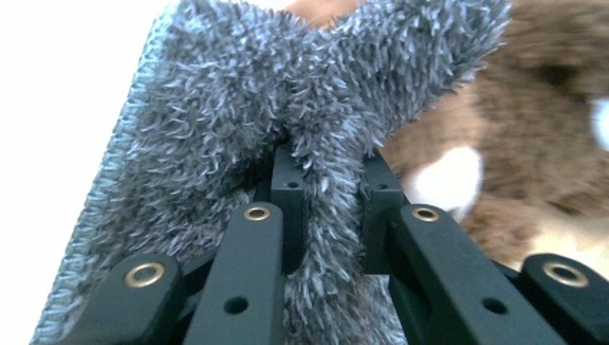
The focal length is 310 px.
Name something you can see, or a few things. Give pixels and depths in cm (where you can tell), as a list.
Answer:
- bear (533, 121)
- cloth (237, 121): 10.3 cm

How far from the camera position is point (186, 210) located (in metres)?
0.102

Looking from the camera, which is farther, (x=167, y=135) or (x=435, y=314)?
(x=167, y=135)

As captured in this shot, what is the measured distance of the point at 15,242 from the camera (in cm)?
15.5

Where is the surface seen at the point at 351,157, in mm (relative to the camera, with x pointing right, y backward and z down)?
(13, -91, -4)

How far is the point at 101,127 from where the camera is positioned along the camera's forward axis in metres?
0.209

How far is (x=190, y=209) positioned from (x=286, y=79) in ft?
0.171

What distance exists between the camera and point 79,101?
0.217 metres

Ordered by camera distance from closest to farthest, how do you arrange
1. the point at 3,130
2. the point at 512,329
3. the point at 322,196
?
the point at 512,329
the point at 322,196
the point at 3,130

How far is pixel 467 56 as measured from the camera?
9.3cm

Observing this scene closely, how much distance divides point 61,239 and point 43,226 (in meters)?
0.013

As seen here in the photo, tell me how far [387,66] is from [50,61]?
10.36 inches

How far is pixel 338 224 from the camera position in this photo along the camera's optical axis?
8.3 cm

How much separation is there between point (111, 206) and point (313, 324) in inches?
2.78

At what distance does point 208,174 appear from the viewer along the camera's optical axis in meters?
0.100

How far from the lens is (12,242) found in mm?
154

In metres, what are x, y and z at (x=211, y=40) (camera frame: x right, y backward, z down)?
(-0.029, -0.098, -0.042)

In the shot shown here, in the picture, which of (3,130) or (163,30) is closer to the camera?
(163,30)
